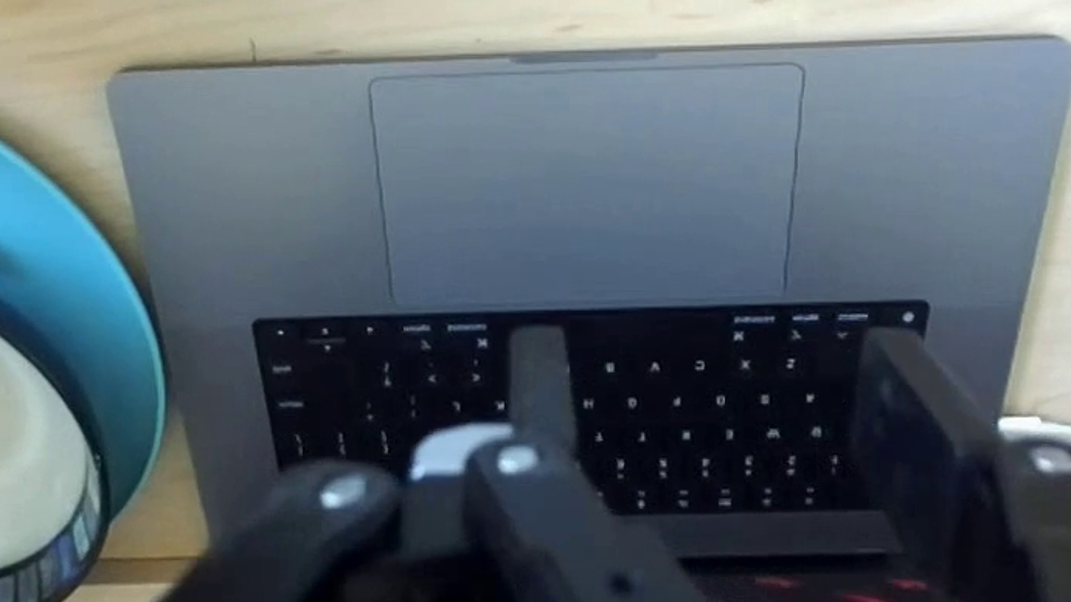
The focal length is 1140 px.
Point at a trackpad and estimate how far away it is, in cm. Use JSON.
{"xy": [589, 185], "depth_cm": 44.1}
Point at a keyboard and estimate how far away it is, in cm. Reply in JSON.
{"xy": [713, 387], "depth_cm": 48.7}
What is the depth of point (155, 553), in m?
0.549
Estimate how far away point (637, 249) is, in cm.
45.4
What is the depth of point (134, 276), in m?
0.471
